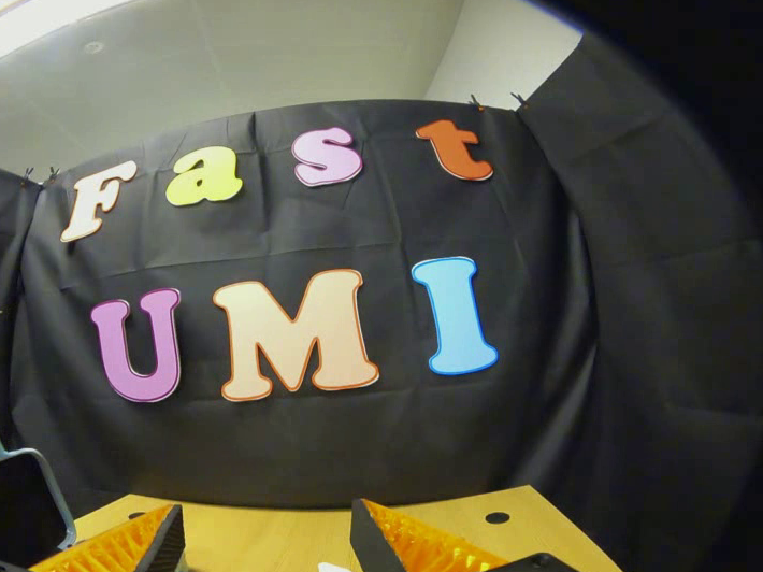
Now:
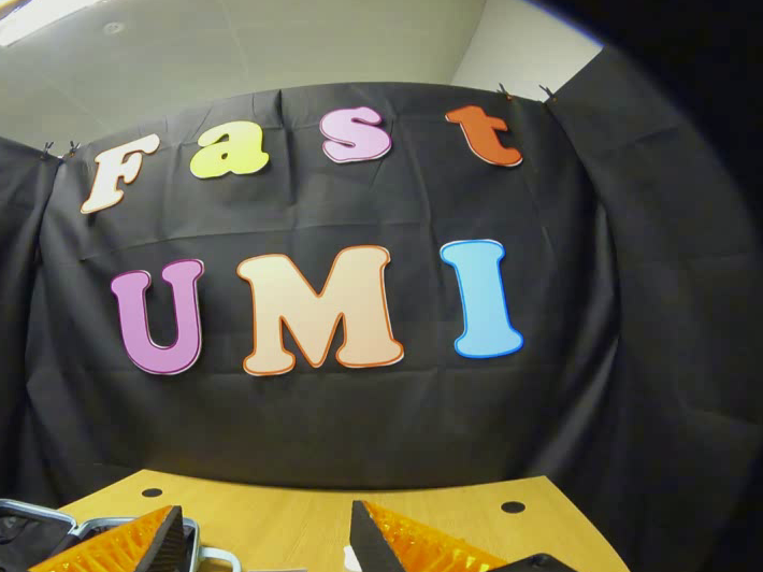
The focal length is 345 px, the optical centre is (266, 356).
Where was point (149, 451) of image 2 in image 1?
[133, 476]
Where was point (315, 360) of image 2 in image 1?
[292, 385]
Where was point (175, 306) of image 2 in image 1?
[154, 335]
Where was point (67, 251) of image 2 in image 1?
[48, 279]
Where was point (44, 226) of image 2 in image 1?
[25, 254]
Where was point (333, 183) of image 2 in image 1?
[305, 207]
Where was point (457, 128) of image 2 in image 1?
[427, 144]
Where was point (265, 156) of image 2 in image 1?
[239, 182]
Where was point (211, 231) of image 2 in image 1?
[187, 259]
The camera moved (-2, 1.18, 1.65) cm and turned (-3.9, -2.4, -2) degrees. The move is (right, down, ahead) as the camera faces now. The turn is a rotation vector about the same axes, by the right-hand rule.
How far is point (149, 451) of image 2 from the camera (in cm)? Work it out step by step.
Match in image 1: (133, 476)
Lens distortion: too large to triangulate
Depth by eye ≈ 91.1 cm
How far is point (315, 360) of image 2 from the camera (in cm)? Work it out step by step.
Match in image 1: (292, 385)
Lens distortion: small
Corrected for the turn = (292, 385) rotated by (3.9, 2.4, 2) degrees = (306, 363)
Shift in x = 306 - 315 = -9 px, too small to triangulate
Depth by eye ≈ 75.8 cm
